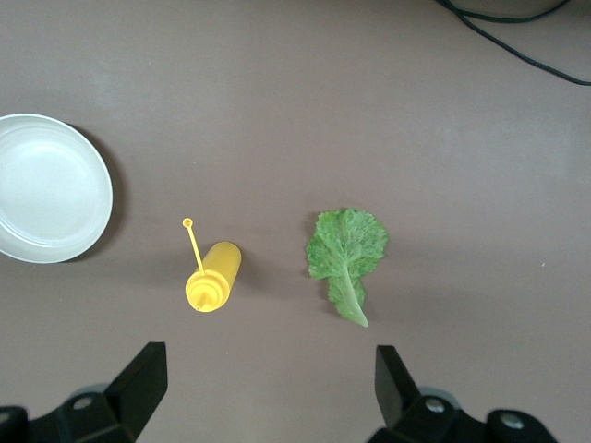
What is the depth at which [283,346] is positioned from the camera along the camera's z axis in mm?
556

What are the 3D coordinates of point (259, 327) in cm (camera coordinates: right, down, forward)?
(-6.0, 16.0, 54.8)

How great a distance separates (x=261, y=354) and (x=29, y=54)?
0.527 m

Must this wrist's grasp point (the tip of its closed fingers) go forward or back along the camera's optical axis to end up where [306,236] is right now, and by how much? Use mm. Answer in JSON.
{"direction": "forward", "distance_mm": 363}

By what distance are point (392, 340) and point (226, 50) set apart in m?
0.491

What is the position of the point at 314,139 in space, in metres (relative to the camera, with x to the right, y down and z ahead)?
(0.023, -0.117, 0.502)

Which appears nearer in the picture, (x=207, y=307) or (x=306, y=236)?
(x=207, y=307)

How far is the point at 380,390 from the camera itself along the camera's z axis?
0.139 metres

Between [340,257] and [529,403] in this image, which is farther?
[529,403]

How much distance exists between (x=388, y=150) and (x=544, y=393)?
0.490 meters

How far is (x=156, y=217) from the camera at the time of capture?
1.673ft

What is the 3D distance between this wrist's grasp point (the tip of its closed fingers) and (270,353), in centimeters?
42.0

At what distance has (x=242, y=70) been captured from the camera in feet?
1.577

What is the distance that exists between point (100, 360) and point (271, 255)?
31.3cm

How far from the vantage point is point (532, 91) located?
505 mm

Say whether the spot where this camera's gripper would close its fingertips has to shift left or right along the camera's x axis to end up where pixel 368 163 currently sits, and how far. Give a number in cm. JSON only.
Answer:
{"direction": "right", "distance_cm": 11.2}

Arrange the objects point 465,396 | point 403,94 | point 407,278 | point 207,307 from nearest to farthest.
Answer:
1. point 207,307
2. point 403,94
3. point 407,278
4. point 465,396

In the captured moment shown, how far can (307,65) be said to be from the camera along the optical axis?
0.484 metres

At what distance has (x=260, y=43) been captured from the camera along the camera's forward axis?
0.476 metres

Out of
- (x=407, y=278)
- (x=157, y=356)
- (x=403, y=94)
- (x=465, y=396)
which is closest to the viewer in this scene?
(x=157, y=356)

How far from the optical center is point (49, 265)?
0.515 metres

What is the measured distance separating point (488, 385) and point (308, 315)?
328mm

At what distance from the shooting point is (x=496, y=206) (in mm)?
532

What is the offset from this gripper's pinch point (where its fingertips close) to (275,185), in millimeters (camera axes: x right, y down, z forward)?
(-21, -113, 347)

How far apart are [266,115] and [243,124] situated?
0.111ft

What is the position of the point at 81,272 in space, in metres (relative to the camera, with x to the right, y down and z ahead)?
(-0.316, 0.073, 0.519)

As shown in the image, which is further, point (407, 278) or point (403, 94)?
point (407, 278)
